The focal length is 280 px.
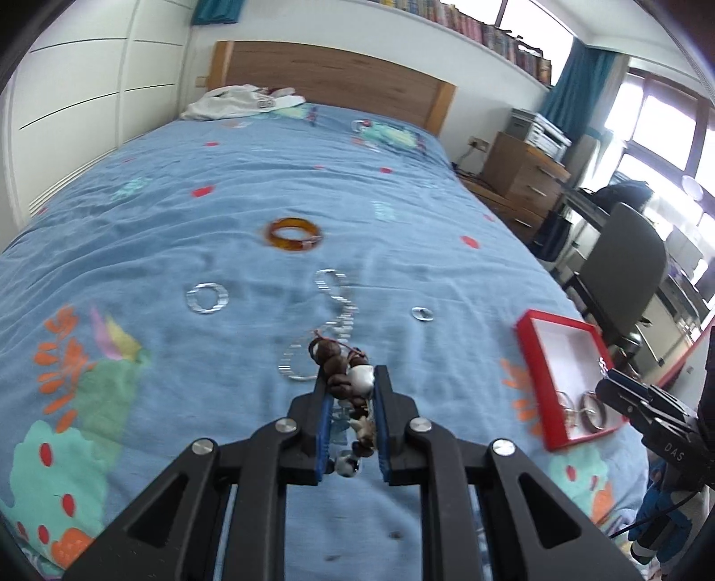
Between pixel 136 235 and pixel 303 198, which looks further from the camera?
pixel 303 198

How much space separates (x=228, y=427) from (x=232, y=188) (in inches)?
16.33

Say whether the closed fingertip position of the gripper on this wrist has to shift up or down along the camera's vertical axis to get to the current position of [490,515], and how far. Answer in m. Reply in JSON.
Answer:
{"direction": "down", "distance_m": 0.022}

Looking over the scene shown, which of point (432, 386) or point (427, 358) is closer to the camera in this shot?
point (432, 386)

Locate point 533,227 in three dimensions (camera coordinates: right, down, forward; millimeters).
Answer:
(1311, -542, 1651)

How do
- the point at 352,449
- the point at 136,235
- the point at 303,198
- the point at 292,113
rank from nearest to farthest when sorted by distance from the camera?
the point at 352,449 < the point at 136,235 < the point at 303,198 < the point at 292,113

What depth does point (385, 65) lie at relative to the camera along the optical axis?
1.21m

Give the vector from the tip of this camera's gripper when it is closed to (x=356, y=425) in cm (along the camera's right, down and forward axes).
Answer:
(0.1, 1.4, -3.1)

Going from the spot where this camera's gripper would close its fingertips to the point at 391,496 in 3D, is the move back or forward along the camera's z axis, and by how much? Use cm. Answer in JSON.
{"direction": "forward", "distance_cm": 4.5}

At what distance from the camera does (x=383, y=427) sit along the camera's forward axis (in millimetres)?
79

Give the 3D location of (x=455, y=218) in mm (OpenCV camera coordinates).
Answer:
(254, -209, 637)

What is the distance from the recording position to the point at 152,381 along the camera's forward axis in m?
0.18

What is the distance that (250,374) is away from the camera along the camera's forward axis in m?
0.22

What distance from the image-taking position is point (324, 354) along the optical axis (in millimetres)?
114

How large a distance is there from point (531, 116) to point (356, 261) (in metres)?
1.87

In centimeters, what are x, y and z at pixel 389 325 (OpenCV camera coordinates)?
(3.9, 2.6, 29.9)

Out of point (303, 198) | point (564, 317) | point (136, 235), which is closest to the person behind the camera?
point (136, 235)

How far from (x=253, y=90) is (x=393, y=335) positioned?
1.45m

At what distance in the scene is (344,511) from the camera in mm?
161

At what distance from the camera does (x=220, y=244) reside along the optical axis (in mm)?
321

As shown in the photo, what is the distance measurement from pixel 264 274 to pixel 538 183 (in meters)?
1.91

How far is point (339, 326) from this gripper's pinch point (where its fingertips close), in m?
0.15

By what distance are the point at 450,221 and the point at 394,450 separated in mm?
628

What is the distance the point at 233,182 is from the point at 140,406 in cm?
43.0

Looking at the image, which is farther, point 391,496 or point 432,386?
point 432,386

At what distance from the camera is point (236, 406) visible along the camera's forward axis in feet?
0.66

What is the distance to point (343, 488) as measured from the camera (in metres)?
0.17
